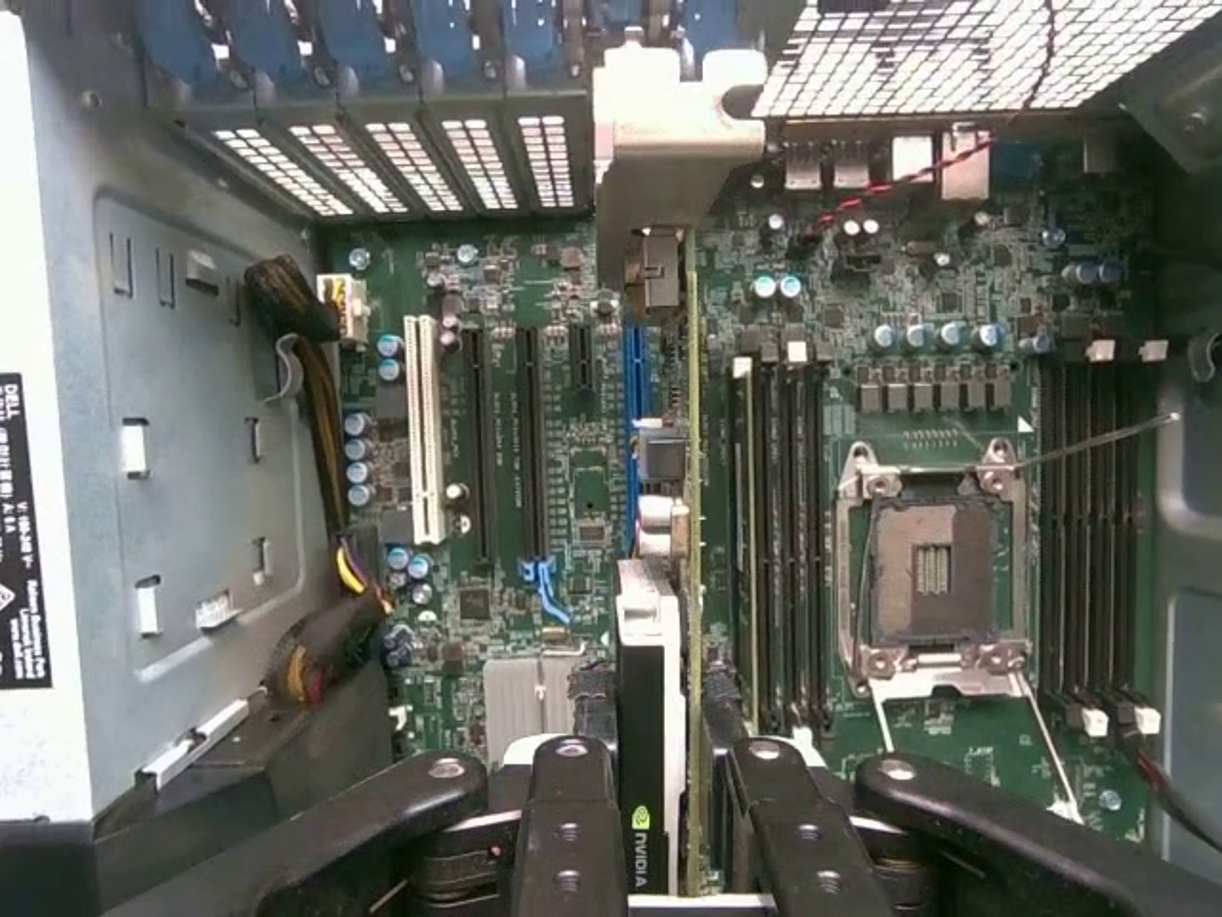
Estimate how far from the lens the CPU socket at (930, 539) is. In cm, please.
approximately 30 cm
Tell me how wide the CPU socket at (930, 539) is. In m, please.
approximately 0.08 m
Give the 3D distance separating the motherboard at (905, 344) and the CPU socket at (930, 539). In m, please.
approximately 0.08 m
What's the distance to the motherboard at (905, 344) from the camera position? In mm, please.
approximately 290 mm
